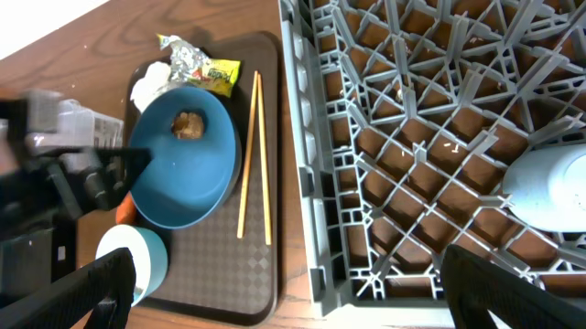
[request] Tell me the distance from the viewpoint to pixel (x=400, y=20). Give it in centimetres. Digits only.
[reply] 34.8
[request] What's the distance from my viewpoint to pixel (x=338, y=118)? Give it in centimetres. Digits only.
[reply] 37.2
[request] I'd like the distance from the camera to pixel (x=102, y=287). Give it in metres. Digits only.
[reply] 0.076
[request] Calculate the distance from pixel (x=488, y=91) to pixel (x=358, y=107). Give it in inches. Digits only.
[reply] 5.4
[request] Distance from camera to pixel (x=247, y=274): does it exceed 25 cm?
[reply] Yes.
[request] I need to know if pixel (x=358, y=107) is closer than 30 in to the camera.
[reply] Yes.
